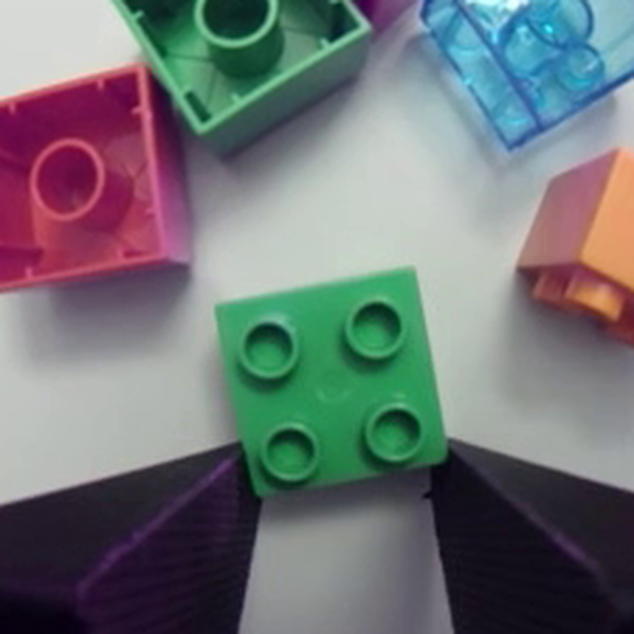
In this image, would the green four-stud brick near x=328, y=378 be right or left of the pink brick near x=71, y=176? Right
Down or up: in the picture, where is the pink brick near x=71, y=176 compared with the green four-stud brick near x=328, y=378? Up
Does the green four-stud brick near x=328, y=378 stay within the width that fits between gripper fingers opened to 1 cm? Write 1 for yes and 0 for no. 0
